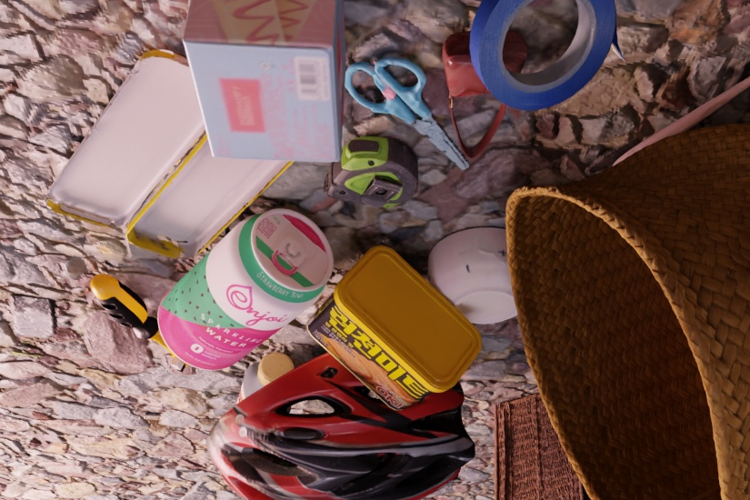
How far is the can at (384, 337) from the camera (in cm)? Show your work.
Opposite edges: (339, 281), (454, 386)
Actual size across the line of sight ≈ 13.9 cm
Size in pixels = √((454 − 339)² + (386 − 281)²) = 156 px
Focal length ≈ 830 px
Depth = focal length × actual size ÷ size in pixels = 830 × 13.9 ÷ 156 = 74.0 cm
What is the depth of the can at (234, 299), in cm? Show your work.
Opposite edges: (176, 356), (315, 224)
Actual size across the line of sight ≈ 16.4 cm
Size in pixels = √((315 − 176)² + (356 − 224)²) = 192 px
Depth = focal length × actual size ÷ size in pixels = 830 × 16.4 ÷ 192 = 70.9 cm
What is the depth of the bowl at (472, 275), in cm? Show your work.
Opposite edges: (476, 227), (476, 324)
Actual size across the line of sight ≈ 8.8 cm
Size in pixels = 324 − 227 = 97 px
Depth = focal length × actual size ÷ size in pixels = 830 × 8.8 ÷ 97 = 75.3 cm
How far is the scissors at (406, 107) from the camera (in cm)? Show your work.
Opposite edges: (344, 83), (468, 163)
Actual size across the line of sight ≈ 10.7 cm
Size in pixels = √((468 − 344)² + (163 − 83)²) = 148 px
Depth = focal length × actual size ÷ size in pixels = 830 × 10.7 ÷ 148 = 60.0 cm
